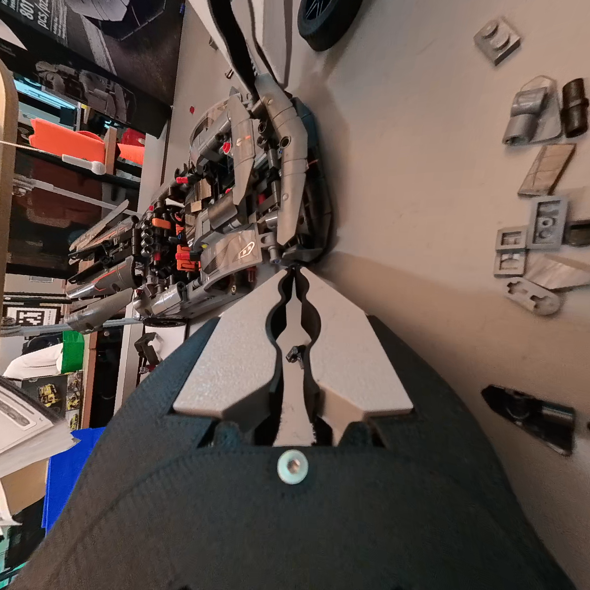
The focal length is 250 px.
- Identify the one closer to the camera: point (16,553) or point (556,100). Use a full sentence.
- Looking at point (16,553) and point (556,100), what sits nearer the lens is point (556,100).
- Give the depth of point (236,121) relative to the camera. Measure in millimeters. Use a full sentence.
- Relative to the camera, point (236,121) sits at a depth of 136 millimetres.
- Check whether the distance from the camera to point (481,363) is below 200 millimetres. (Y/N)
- Y
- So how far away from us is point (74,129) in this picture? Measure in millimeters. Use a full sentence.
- The distance between the lens and point (74,129) is 3289 millimetres.
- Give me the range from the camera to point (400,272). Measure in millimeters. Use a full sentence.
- Looking through the camera, point (400,272) is about 115 millimetres away.
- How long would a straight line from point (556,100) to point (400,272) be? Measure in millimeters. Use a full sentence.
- The Euclidean distance from point (556,100) to point (400,272) measures 72 millimetres.
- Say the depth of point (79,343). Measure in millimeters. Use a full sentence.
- The estimated depth of point (79,343) from the camera is 1588 millimetres.
